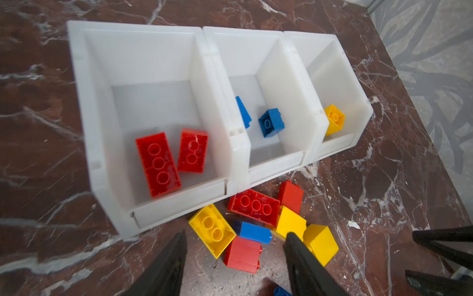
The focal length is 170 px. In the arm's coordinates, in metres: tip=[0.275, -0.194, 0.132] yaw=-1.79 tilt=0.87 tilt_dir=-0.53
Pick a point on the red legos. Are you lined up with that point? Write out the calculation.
Red legos: pixel (157, 164)
Where the gripper would land if it went straight down: (202, 228)
Offset right in the image ≈ -0.054 m
Offset up in the image ≈ 0.064 m
Image right, in the arm's axes = (cos(yaw), sin(yaw)) = (cos(-1.79), sin(-1.79)) = (-0.217, -0.976)
Image up, in the arm's axes = (-sin(yaw), cos(yaw)) = (0.976, -0.217)
Move = offset right × image right + offset up × image up = -0.054 × (-0.217, -0.976) + 0.064 × (0.976, -0.217) = (0.074, 0.039) m
Goal = tip + move = (0.275, -0.194) + (0.074, 0.039) = (0.349, -0.155) m
Distance to move = √(0.074² + 0.039²) = 0.084 m
Lined up (within 0.02 m)? 0.084 ≥ 0.02, so no
